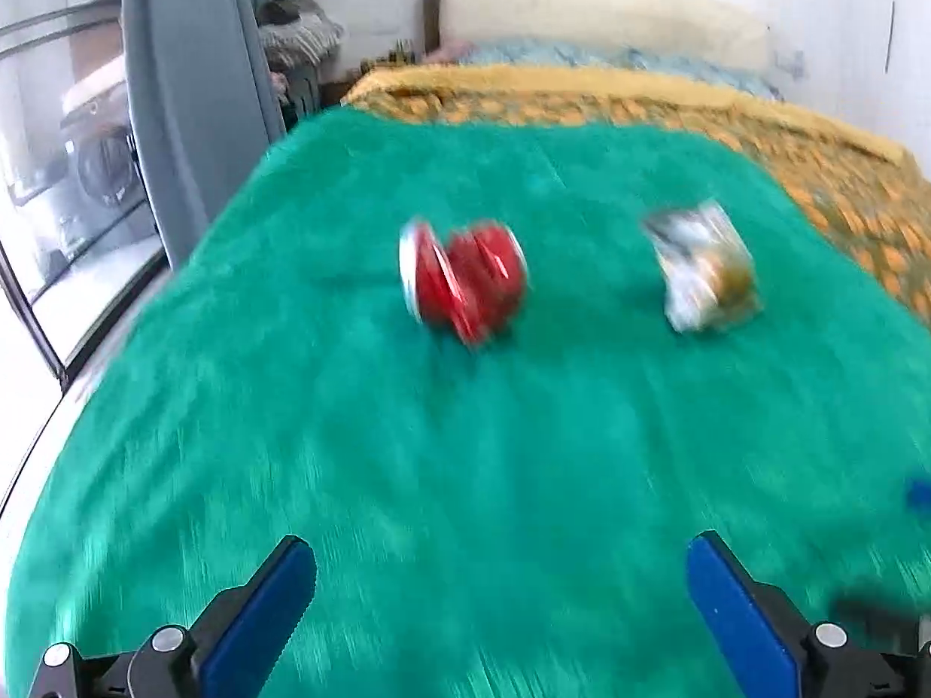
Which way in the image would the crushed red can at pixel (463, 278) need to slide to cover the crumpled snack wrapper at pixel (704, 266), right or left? right
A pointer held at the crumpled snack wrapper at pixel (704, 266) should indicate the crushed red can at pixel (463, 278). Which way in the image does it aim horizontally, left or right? left
